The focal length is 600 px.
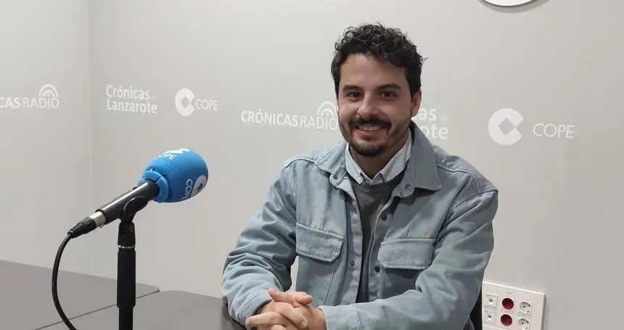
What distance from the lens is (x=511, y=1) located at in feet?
6.97

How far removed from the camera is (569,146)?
2.09 metres

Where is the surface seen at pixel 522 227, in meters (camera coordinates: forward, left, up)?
(2.21, -0.78, -0.23)

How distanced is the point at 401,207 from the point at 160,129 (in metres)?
1.94

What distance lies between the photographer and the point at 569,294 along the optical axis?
2148 millimetres

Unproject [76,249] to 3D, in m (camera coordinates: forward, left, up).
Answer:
(3.41, 1.35, -0.48)

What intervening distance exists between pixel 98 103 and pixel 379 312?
100 inches

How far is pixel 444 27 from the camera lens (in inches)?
89.7

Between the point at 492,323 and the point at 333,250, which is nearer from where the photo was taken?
the point at 333,250

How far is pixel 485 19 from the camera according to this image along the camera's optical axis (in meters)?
2.18

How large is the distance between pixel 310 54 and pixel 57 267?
1.81m

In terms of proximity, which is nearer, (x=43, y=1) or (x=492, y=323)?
(x=492, y=323)

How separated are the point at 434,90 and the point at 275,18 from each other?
32.6 inches

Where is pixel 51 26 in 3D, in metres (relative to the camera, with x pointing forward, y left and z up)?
(3.16, 1.38, 0.74)

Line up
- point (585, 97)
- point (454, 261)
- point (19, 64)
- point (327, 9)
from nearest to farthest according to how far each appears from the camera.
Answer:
point (454, 261), point (585, 97), point (327, 9), point (19, 64)

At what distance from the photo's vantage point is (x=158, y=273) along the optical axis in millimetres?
3242

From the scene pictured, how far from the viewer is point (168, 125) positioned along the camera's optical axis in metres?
3.07

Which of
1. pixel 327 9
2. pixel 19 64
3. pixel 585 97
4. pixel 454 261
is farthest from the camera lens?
pixel 19 64

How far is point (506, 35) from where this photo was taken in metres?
2.15

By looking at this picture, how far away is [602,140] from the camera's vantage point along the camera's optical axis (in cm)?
203

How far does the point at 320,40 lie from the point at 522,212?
1.09m

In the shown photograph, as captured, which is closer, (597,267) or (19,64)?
(597,267)

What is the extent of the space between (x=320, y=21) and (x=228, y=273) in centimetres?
144
